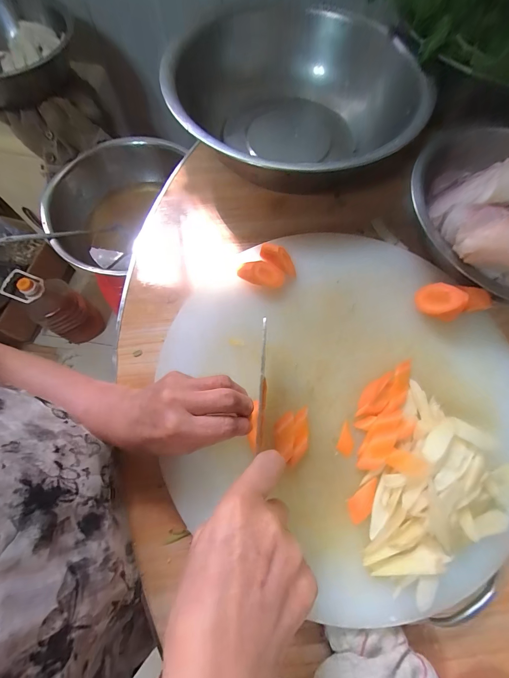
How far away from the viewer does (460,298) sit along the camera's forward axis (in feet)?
1.038

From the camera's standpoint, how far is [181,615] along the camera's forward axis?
0.510 feet

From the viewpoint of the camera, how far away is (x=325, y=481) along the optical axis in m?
0.290

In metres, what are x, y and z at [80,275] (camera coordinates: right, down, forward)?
(-0.703, -0.258, 1.144)

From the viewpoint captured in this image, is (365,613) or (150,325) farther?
(150,325)

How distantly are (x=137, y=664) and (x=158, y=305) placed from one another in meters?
0.418

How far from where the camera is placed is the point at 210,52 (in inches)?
17.46

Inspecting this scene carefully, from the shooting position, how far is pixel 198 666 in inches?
5.57

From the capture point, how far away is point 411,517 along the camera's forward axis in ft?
0.849

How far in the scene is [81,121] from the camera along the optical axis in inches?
23.71

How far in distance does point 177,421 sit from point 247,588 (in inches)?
4.77

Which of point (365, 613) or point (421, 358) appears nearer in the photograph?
point (365, 613)

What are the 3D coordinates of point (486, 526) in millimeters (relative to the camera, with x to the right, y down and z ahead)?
(221, 179, 270)

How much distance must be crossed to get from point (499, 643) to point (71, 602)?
0.387 meters

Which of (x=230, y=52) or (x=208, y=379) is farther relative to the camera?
(x=230, y=52)

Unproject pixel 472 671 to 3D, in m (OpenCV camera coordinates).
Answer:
(0.203, 0.311, 0.264)

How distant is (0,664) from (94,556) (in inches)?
2.71

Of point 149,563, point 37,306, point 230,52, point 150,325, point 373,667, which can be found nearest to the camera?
point 373,667

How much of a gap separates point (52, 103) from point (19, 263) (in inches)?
26.91

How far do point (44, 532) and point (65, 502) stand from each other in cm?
2.2

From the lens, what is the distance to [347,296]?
1.148 feet

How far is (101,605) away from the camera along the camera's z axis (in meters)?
0.212

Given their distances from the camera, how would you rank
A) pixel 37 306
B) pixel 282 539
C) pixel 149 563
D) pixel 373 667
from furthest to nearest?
pixel 37 306, pixel 149 563, pixel 373 667, pixel 282 539
